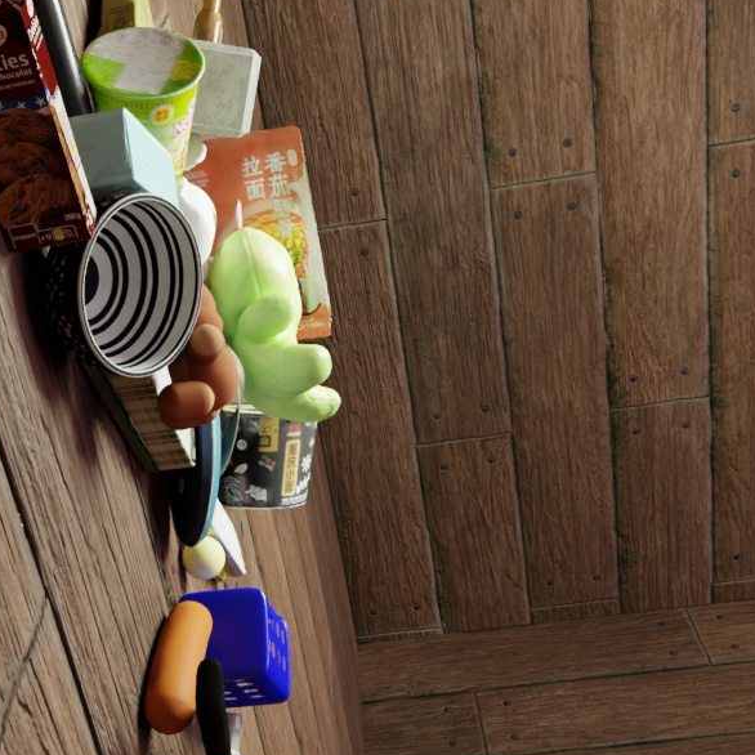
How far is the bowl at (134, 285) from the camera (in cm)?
78.6
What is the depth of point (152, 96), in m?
0.926
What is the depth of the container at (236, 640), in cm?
107.0
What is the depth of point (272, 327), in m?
1.082
